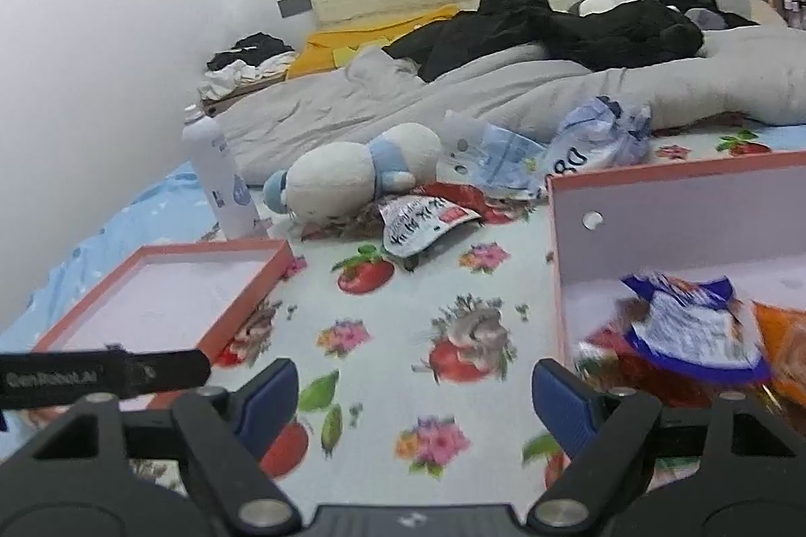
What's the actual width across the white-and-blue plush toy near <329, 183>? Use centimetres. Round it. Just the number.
9
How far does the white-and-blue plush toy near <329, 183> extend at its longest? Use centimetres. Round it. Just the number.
26
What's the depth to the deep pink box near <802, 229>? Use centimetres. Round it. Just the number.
40
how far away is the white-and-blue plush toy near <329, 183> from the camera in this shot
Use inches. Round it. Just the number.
26
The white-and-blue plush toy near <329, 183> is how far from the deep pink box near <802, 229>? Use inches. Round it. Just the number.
22
